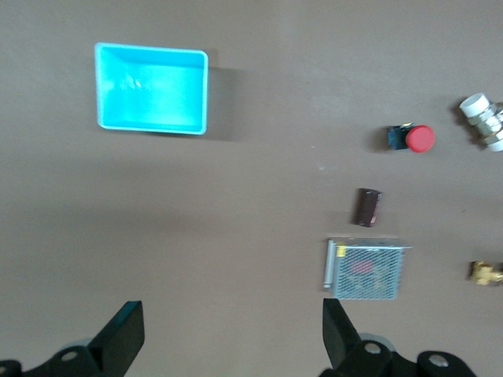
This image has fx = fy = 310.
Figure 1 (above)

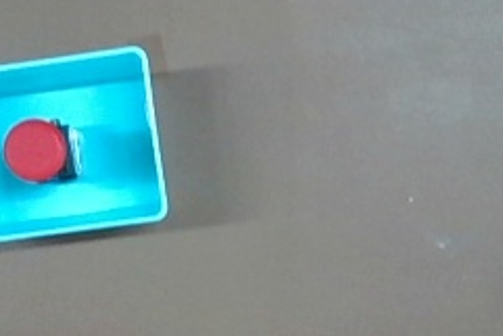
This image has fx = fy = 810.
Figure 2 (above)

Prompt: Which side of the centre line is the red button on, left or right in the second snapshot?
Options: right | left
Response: left

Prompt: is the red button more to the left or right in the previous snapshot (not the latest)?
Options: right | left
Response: right

